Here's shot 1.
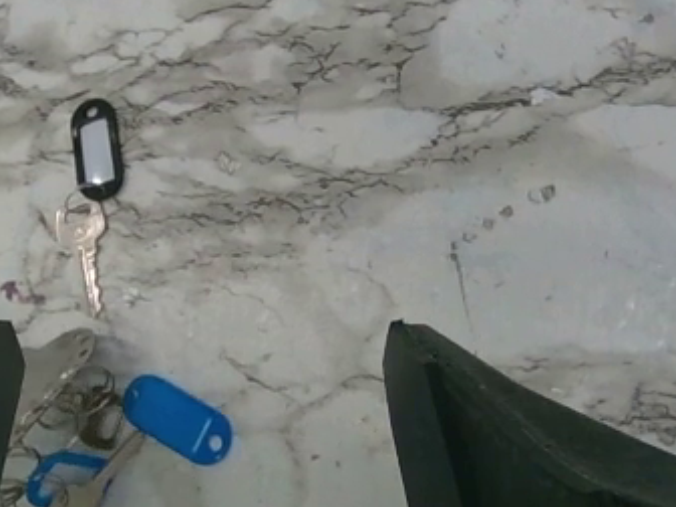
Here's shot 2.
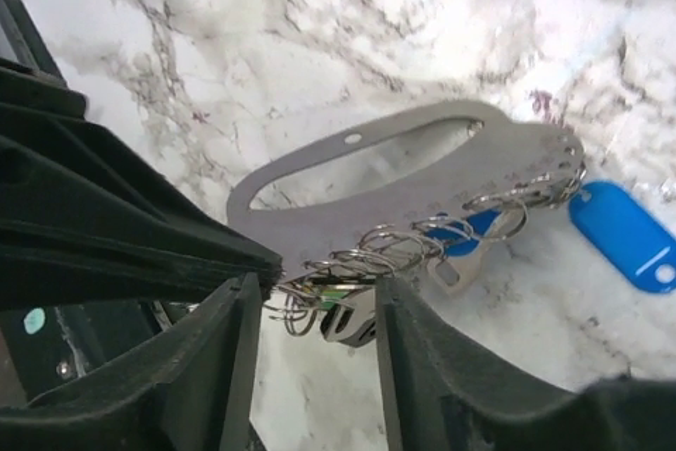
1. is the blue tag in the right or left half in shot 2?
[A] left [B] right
[B] right
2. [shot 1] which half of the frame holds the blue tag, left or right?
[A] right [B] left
[B] left
